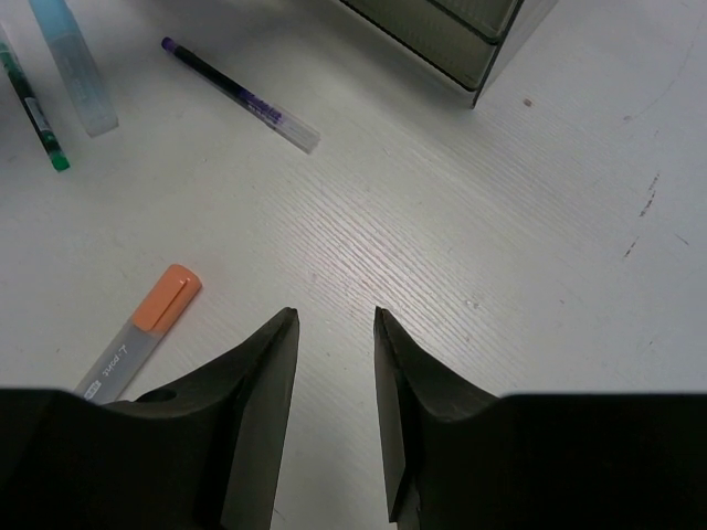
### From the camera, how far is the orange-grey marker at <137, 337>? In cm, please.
26.8 centimeters

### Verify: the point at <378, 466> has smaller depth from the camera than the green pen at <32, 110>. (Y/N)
Y

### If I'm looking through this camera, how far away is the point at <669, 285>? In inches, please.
11.4 inches

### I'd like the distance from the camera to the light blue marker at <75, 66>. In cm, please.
31.6 centimeters

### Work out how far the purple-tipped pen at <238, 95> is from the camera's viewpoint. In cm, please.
31.4 centimeters

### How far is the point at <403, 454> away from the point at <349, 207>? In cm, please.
24.1 centimeters

